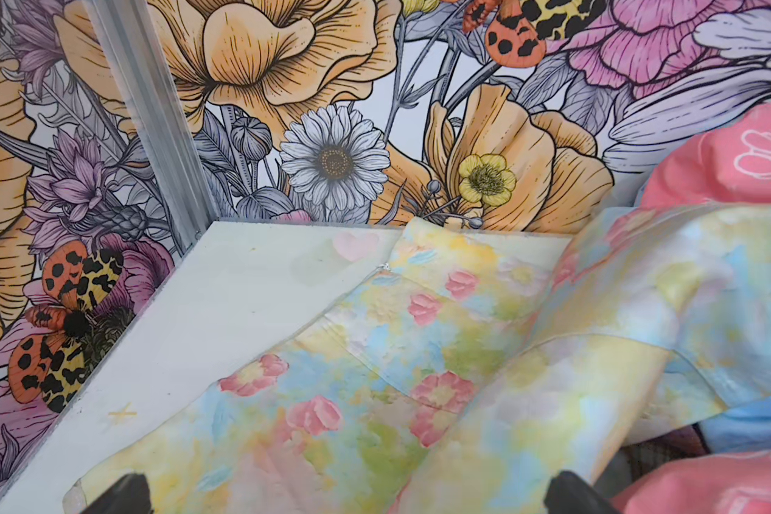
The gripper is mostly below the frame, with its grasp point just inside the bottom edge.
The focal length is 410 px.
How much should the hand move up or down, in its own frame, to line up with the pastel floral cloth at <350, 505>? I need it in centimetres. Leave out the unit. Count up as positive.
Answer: -13.1
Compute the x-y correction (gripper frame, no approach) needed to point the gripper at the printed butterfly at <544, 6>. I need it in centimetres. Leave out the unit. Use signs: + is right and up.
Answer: (+16.6, +11.5)
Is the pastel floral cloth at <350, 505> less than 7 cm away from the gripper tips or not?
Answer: No.
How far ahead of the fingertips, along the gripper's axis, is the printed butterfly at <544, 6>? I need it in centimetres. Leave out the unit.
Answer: 33.1
